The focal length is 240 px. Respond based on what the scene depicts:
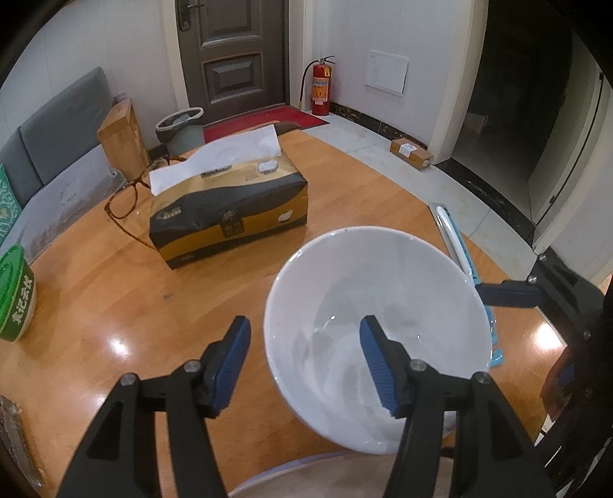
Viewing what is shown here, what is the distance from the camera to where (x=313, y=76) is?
135.4cm

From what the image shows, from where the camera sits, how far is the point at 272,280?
0.220 metres

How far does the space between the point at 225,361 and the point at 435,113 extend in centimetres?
151.0

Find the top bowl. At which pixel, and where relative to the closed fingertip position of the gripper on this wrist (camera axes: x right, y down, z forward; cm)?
[383, 306], offset (5.3, -0.2, 2.1)

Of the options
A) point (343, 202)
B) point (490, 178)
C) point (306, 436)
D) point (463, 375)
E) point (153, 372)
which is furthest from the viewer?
point (490, 178)

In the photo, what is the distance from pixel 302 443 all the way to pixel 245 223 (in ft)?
0.635

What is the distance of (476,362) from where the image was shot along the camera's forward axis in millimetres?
90

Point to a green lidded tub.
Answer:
[13,295]

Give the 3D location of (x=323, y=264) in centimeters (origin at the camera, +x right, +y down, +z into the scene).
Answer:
(1.0, 0.3, 13.2)

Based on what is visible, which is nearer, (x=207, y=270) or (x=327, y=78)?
(x=207, y=270)

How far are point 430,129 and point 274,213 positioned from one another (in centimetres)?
140.2

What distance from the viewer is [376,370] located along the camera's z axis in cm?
8.7

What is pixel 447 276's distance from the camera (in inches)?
4.85

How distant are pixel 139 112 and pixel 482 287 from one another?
1.664m

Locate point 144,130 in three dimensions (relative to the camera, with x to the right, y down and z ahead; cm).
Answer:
(-101.6, -80.8, 105.2)

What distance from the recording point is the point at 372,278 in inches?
5.85

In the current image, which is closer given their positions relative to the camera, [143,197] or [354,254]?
[354,254]

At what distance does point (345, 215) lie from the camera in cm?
27.2

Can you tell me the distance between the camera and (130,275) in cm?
21.8
